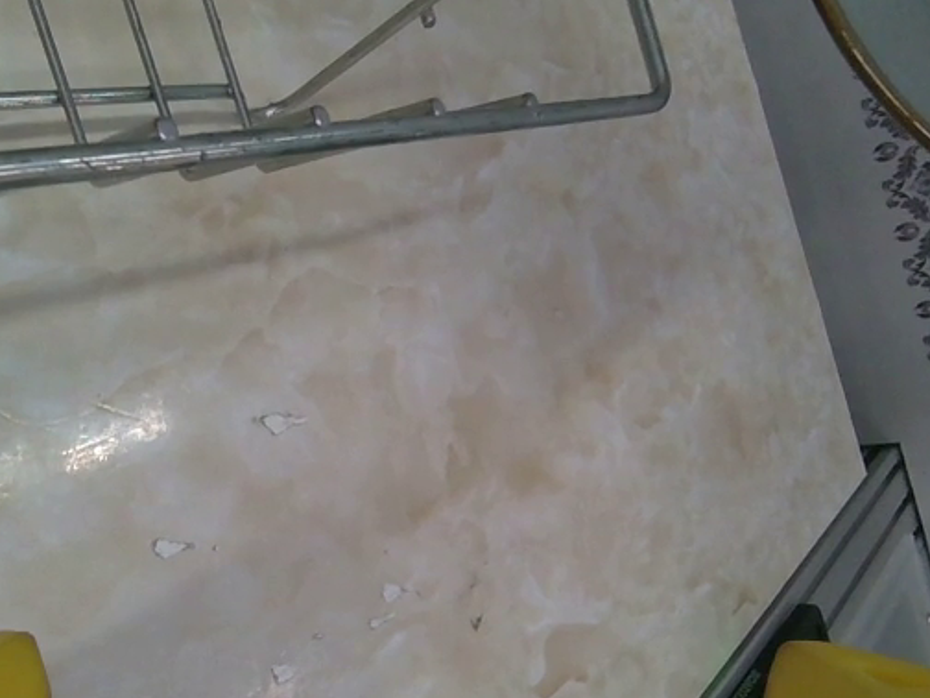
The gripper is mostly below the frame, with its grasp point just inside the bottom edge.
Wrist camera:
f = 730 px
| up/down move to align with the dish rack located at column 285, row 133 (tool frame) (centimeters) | 6.1 up |
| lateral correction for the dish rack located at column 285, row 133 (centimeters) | 1.9 left |
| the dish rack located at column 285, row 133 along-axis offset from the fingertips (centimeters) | 4.7 |
